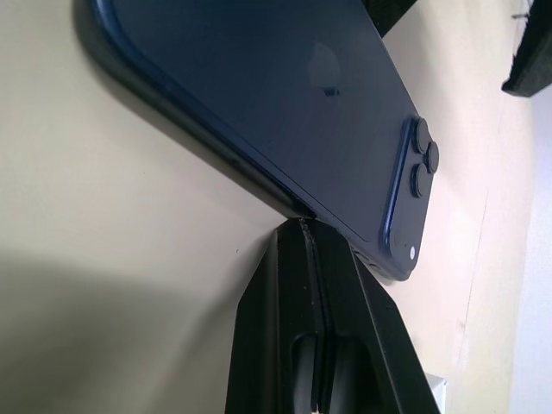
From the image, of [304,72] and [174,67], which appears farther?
[304,72]

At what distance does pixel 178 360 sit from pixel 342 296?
3.9 cm

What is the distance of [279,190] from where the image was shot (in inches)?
3.26

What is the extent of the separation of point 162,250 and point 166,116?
2.8cm

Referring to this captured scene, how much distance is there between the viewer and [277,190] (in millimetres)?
83

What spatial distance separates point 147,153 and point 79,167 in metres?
0.013

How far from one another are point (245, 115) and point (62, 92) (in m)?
0.034

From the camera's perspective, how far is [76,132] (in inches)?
2.43

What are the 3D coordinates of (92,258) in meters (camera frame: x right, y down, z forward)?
(-0.034, 0.010, 0.063)

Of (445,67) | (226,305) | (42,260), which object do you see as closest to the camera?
(42,260)

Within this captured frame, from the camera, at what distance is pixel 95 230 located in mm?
64

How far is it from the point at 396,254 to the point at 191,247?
8.5cm

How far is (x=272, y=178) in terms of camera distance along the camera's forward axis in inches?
3.10

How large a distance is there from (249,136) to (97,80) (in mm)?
31

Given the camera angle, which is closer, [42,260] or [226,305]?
[42,260]

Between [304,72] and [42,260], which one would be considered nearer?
[42,260]

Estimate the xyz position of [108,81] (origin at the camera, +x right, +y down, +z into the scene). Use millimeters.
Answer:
(-31, -24, 65)

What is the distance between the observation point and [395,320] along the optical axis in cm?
6.4

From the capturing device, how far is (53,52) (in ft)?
0.195

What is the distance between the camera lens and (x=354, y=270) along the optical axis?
0.229 ft

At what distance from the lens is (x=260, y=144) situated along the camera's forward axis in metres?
0.074

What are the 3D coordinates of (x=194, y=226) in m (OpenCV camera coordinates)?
(-0.018, 0.004, 0.078)

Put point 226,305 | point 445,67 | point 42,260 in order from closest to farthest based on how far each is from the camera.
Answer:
1. point 42,260
2. point 226,305
3. point 445,67
